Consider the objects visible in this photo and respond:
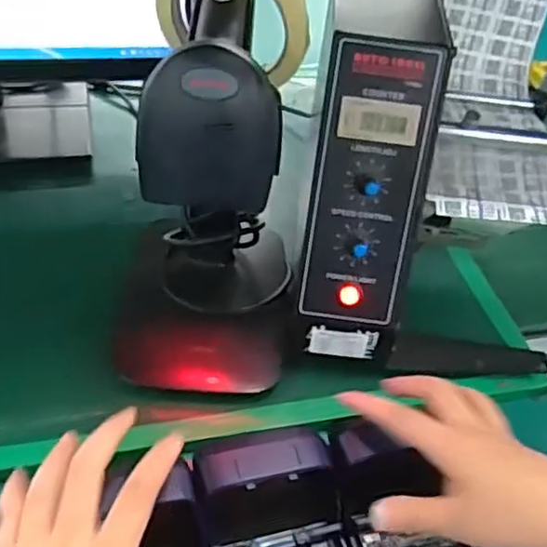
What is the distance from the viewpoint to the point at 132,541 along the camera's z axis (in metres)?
0.32

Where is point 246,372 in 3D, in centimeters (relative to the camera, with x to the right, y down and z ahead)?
(-1.9, 7.1, 47.6)

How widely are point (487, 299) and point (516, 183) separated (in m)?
0.15

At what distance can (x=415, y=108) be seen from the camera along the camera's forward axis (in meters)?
0.40

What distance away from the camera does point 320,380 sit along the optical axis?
477 millimetres

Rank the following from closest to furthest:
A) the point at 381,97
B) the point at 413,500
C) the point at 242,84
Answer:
the point at 242,84 → the point at 413,500 → the point at 381,97

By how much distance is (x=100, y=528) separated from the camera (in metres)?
0.31

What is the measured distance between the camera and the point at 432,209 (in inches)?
17.02

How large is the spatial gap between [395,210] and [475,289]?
7.30 inches

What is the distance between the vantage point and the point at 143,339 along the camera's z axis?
0.48m

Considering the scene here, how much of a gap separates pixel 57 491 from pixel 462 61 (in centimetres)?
39.1

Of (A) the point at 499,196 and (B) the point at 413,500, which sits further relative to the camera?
(A) the point at 499,196

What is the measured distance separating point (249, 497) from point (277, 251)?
210 mm

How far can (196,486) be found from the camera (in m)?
0.38

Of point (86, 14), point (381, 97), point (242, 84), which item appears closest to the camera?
point (242, 84)

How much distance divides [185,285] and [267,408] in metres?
0.11

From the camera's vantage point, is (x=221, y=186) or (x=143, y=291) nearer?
(x=221, y=186)

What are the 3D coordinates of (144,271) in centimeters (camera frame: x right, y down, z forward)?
(-9.8, -0.2, 50.9)

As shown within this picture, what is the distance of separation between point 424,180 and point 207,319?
0.18m

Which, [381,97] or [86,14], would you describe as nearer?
[381,97]

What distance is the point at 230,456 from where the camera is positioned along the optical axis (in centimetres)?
39.5

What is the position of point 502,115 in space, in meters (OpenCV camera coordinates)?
(0.162, -0.111, 0.472)

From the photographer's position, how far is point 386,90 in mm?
403
